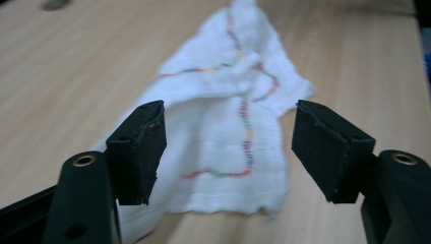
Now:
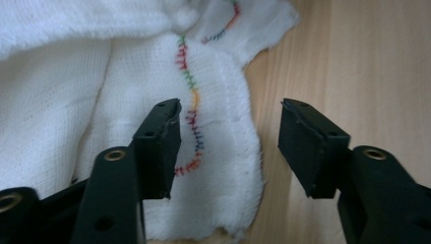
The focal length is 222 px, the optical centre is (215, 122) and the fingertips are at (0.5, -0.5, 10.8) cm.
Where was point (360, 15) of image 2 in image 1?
[357, 92]
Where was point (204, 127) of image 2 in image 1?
[254, 151]
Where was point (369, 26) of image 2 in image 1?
[364, 99]
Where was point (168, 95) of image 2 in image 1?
[233, 131]
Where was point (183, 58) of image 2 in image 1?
[242, 110]
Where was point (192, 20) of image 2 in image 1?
[247, 88]
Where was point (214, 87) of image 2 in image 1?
[261, 129]
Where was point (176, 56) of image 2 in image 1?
[238, 109]
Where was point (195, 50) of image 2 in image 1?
[249, 106]
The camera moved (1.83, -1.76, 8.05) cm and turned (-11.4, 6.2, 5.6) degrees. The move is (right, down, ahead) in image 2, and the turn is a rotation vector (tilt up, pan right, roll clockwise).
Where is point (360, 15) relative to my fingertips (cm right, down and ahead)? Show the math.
In image 1: (357, 92)
Lens distortion: small
Corrected for the turn = (357, 92) rotated by (11.4, -6.2, -5.6) degrees = (326, 36)
Shift in x = 326 - 360 = -34 px
Pixels from centre = 326 - 215 = 111 px
Depth = (focal length · move right - pixels from centre · move ahead) / shift = (222 · 1.83 - 111 · 8.05) / (-34) = (406.26 - 893.55) / (-34) = -487.29 / (-34) = 14.3 cm
Right of the camera = (x - centre x) · depth / focal length = (360 - 215) · 14.3 / 222 = 9.3 cm
Down from the camera = (y - centre y) · depth / focal length = (15 - 122) · 14.3 / 222 = -6.9 cm
Offset = (right, down, depth) - fingertips = (9.3, -6.9, 14.3) - (0.5, -0.5, 10.8) = (8.8, -6.4, 3.5) cm
Would closing now pinch that exact spot? no
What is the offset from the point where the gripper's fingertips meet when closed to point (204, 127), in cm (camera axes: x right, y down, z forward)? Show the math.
In image 1: (254, 151)
Lens distortion: small
Corrected for the turn = (254, 151) rotated by (11.4, -6.2, -5.6) degrees = (230, 104)
Shift in x = 230 - 204 = 26 px
Pixels from centre = 230 - 215 = 15 px
Depth = (focal length · move right - pixels from centre · move ahead) / shift = (222 · 1.83 - 15 · 8.05) / 26 = (406.26 - 120.75) / 26 = 285.51 / 26 = 11.0 cm
Right of the camera = (x - centre x) · depth / focal length = (204 - 215) · 11.0 / 222 = -0.5 cm
Down from the camera = (y - centre y) · depth / focal length = (127 - 122) · 11.0 / 222 = 0.2 cm
Offset = (right, down, depth) - fingertips = (-0.5, 0.2, 11.0) - (0.5, -0.5, 10.8) = (-1.0, 0.7, 0.2) cm
Would closing now pinch that exact spot? yes
